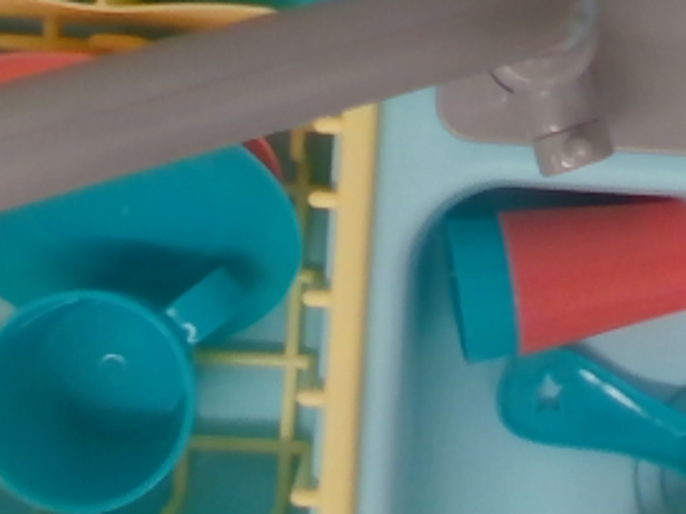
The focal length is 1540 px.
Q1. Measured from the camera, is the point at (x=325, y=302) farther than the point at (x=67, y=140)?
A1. yes

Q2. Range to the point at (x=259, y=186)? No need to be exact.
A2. 40 cm

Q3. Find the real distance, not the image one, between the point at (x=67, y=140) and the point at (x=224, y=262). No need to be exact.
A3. 21 cm

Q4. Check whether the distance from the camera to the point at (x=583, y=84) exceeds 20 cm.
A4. yes

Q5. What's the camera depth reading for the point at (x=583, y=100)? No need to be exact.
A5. 34 cm

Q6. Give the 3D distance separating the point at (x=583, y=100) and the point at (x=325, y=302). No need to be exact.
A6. 9 cm

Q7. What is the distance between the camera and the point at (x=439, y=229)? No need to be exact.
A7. 43 cm

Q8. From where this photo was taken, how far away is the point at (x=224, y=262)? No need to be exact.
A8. 43 cm

